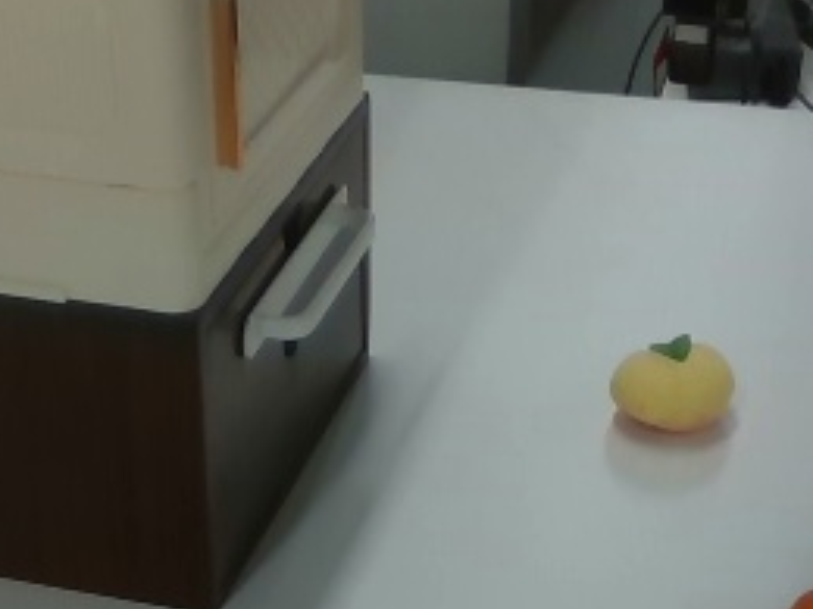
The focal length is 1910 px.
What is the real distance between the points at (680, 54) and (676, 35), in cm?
1.1
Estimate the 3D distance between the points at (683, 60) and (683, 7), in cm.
4.0
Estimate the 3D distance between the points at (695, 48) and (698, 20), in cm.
2.6
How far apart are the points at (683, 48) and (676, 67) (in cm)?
1.1
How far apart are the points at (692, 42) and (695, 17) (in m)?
0.027
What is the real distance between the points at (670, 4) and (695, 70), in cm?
4.7
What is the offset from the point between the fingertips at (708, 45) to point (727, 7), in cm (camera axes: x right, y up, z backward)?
1.7, 2.9, -2.8
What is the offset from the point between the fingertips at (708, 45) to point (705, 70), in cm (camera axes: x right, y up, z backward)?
-1.1, -2.5, 4.2
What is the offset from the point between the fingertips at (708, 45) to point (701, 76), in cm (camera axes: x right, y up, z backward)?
-1.3, -2.8, 4.2
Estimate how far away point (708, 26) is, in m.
0.997
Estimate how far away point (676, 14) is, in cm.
97.5
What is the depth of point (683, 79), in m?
1.021
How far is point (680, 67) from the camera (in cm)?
101.0
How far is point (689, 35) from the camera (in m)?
0.999
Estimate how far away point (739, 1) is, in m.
1.078
